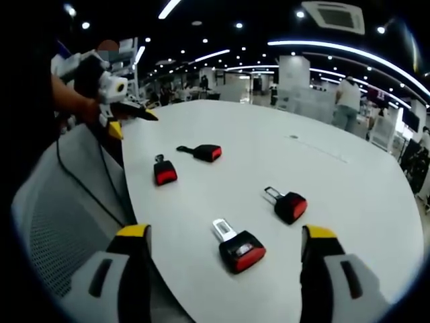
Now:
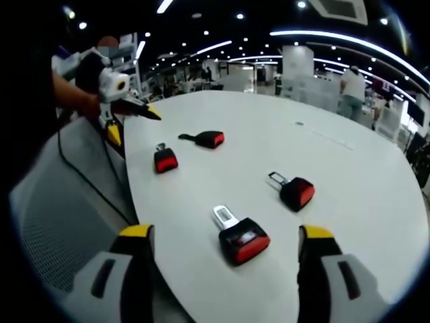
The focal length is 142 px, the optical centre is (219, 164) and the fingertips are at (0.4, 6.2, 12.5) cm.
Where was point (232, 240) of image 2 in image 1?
[232, 251]
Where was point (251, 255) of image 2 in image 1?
[249, 264]
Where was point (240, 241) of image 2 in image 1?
[239, 252]
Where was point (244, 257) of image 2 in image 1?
[243, 266]
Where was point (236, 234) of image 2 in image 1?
[234, 245]
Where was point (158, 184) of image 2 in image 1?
[158, 196]
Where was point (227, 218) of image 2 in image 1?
[226, 231]
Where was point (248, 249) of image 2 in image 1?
[246, 259]
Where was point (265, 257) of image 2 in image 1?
[261, 266]
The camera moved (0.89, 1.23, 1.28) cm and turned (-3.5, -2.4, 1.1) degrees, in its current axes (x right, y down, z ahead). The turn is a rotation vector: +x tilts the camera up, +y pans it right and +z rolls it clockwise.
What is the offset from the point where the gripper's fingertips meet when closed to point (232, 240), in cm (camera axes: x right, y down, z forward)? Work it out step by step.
Same point in image 1: (232, 251)
Lens distortion: too large to triangulate
Estimated depth ~ 14.2 cm
Right of the camera ~ 1.5 cm
Down from the camera ~ 8.5 cm
Offset = (right, down, depth) - fingertips = (1.5, 8.5, 14.2) - (0.4, 6.2, 12.5) = (1.1, 2.3, 1.7) cm
Between the fingers? no
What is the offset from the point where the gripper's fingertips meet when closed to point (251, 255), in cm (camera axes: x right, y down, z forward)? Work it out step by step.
Same point in image 1: (249, 264)
Lens distortion: too large to triangulate
Estimated depth ~ 13.5 cm
Right of the camera ~ 3.7 cm
Down from the camera ~ 10.4 cm
Offset = (right, down, depth) - fingertips = (3.7, 10.4, 13.5) - (0.4, 6.2, 12.5) = (3.3, 4.2, 1.0) cm
Between the fingers? no
